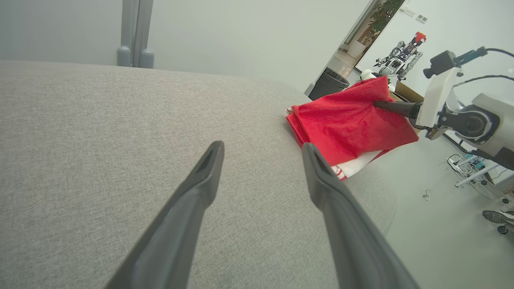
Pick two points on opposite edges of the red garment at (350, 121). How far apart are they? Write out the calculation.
True span ≈ 12.7 cm
Endpoints: (339, 92), (362, 153)
Apparent span = √((362 - 339)² + (153 - 92)²) = 65 px
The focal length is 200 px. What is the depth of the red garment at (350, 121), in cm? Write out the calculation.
Depth = focal length × true span / apparent span = 200 × 12.7 / 65 = 39.1 cm
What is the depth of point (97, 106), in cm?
24.7
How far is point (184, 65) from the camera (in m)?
0.777
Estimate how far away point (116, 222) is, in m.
0.169
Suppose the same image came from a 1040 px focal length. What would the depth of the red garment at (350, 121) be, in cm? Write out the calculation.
Depth = focal length × true span / apparent span = 1040 × 12.7 / 65 = 203.2 cm
